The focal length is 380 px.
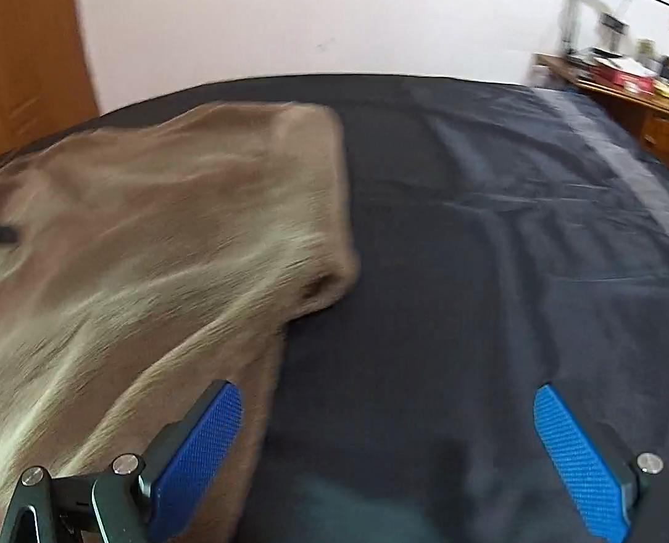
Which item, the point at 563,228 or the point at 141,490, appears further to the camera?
the point at 563,228

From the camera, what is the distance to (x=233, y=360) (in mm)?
180

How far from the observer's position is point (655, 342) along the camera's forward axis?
16.7 cm

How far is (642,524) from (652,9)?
6.743ft

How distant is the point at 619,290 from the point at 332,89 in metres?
0.456

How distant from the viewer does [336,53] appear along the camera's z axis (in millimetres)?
1404

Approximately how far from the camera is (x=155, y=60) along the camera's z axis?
4.687 feet

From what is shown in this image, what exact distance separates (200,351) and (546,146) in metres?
0.378

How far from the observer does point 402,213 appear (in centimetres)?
28.3

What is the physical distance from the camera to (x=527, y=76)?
135.8cm

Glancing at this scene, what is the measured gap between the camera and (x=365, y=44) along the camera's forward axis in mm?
1368

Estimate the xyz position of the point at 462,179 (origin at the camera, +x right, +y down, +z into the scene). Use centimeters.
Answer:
(10.9, -8.1, 31.2)

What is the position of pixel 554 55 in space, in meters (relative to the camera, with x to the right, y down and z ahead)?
(0.920, -0.957, 1.270)

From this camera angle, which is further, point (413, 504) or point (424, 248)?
point (424, 248)

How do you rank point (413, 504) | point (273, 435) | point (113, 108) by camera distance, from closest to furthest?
point (413, 504) < point (273, 435) < point (113, 108)

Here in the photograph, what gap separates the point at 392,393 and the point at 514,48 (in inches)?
65.15

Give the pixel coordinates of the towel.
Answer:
(147,251)

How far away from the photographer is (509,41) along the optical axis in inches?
50.05

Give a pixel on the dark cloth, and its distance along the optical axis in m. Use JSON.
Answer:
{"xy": [518, 257], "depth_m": 0.235}
